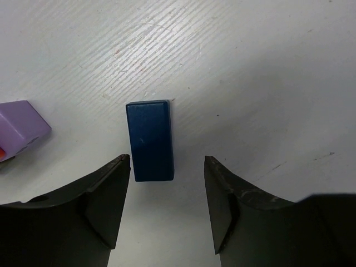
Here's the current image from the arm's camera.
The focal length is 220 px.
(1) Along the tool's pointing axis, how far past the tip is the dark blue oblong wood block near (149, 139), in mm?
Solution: 16mm
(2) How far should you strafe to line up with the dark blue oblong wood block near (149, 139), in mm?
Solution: 12mm left
